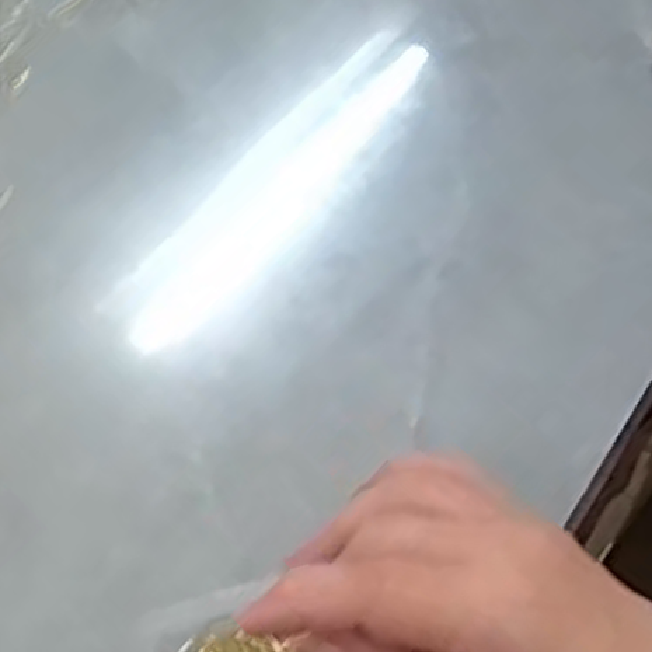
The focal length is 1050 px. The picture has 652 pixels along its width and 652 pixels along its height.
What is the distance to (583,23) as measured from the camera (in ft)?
1.711

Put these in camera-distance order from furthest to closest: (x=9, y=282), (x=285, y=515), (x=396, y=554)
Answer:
(x=9, y=282) → (x=285, y=515) → (x=396, y=554)

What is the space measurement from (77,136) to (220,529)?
199mm

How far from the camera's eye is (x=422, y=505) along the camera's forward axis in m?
0.324

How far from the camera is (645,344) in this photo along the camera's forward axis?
1.373 feet

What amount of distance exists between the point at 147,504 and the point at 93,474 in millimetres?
24

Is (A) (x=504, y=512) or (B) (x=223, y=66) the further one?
(B) (x=223, y=66)

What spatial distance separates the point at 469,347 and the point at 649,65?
0.607 ft

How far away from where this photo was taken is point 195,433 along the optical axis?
39.4 centimetres

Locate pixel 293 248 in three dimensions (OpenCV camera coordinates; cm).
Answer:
(-1.3, -3.3, 44.0)

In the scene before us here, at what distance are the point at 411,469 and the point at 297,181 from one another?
163 mm

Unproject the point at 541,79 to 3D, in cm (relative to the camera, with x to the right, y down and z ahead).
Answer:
(10.6, -12.1, 50.0)

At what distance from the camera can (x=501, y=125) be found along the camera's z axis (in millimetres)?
482

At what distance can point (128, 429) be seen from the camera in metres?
0.395

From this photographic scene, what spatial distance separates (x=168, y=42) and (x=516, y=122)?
0.174m

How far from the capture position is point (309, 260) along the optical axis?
43.9cm

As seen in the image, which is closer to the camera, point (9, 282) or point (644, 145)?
point (9, 282)

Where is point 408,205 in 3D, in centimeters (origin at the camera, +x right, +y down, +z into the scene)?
(3.6, -5.2, 45.0)

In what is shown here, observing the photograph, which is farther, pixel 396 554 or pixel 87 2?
pixel 87 2

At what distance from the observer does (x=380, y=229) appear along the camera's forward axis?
0.444 m

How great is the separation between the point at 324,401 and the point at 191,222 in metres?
0.101

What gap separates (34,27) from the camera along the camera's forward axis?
0.504m

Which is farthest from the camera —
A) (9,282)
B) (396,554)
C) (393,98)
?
(393,98)
